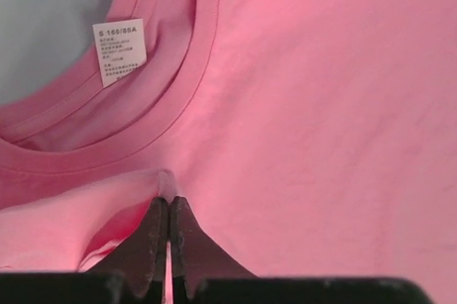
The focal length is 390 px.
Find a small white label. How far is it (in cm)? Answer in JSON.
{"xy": [121, 46], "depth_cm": 24.5}
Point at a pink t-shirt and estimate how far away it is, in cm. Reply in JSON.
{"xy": [307, 95], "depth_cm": 29.5}
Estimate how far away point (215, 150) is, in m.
0.29
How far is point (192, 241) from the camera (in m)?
0.10
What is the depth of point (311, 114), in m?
0.30
